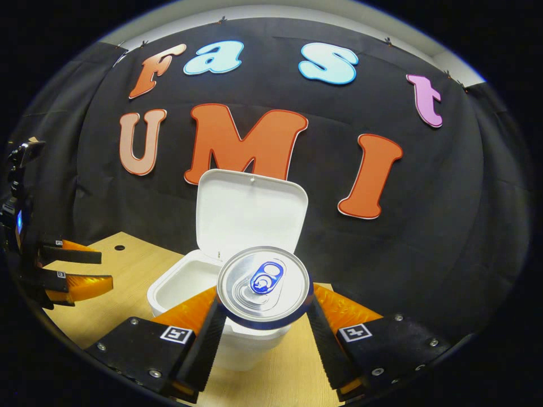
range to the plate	Not in the image
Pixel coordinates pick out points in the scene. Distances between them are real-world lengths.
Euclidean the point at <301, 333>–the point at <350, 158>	59.2 centimeters
